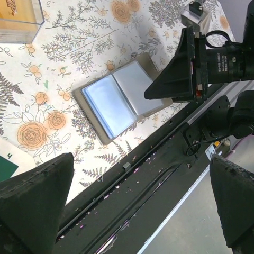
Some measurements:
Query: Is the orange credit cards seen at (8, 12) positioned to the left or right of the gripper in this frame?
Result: left
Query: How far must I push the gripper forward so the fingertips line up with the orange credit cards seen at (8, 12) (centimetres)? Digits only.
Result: 21.8
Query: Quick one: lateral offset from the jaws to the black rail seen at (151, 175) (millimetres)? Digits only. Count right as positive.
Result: +18
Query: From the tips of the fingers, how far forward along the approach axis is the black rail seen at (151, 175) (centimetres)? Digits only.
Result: 13.4
